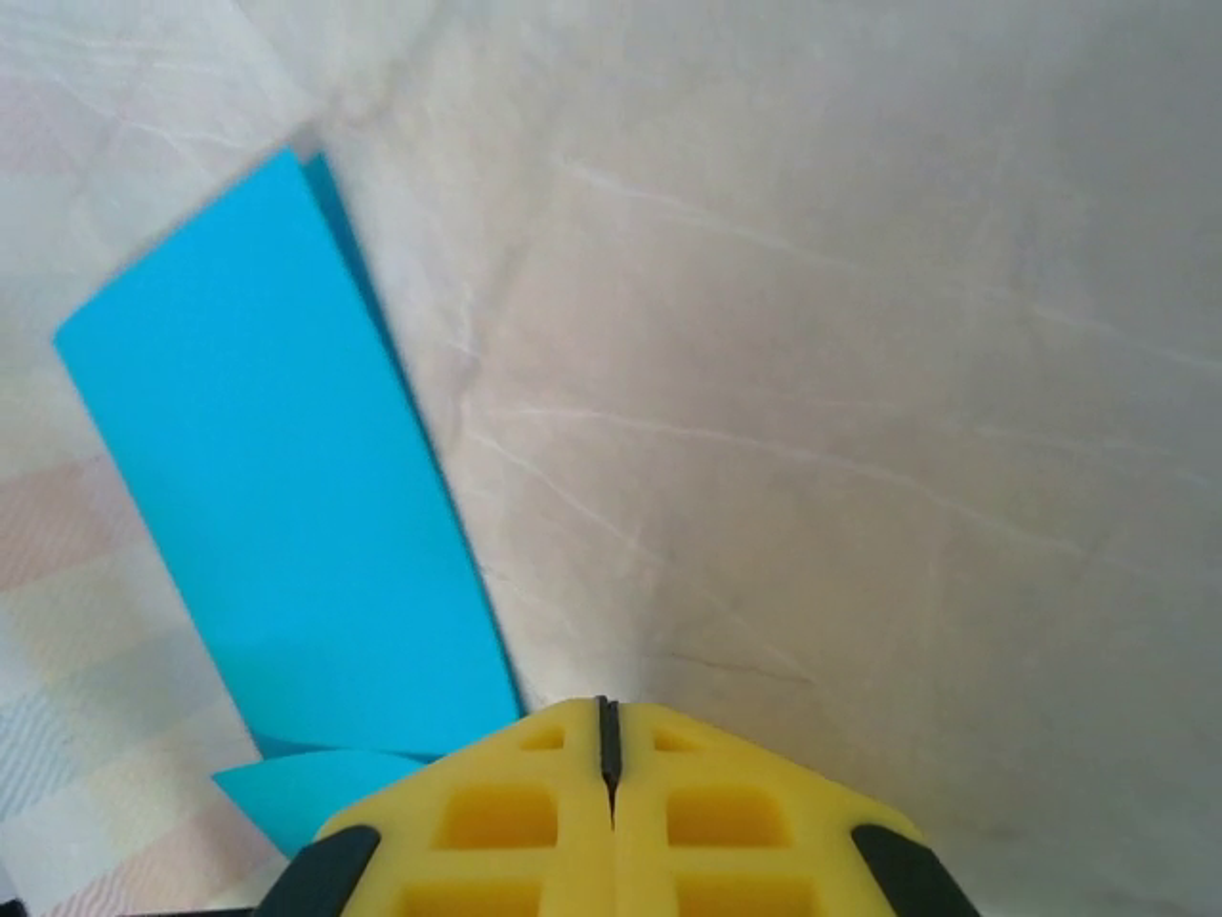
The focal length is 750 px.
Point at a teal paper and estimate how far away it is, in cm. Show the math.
Position in the image: (235, 373)
Endpoints: (170, 240), (422, 755)
Size in pixels = sqrt((422 - 170)**2 + (755 - 240)**2) = 573 px
Real size ~ 9.9 cm
Depth = focal length * real size / size in pixels = 750 * 9.9 / 573 = 13.0 cm
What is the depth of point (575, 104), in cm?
7.7
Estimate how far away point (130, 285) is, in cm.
13.6
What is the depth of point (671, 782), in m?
0.07
